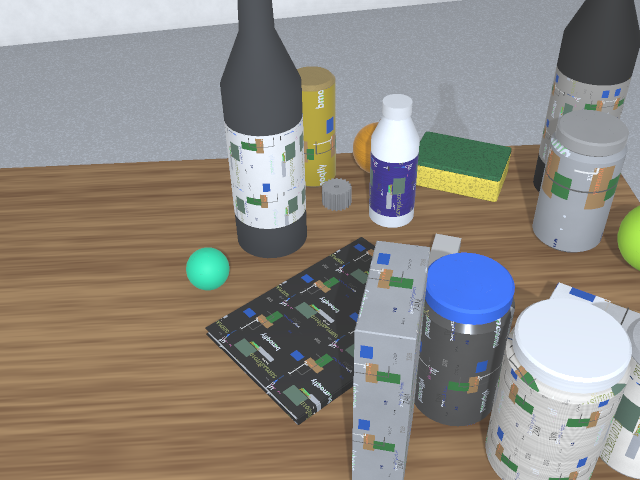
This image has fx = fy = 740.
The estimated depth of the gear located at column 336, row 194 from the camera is 0.83 metres.
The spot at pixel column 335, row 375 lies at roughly 0.64 metres from the camera.
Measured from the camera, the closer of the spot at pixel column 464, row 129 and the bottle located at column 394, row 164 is the bottle located at column 394, row 164.
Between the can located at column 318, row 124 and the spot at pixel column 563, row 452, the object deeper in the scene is the can located at column 318, row 124.
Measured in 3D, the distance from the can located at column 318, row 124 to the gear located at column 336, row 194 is 0.08 metres.
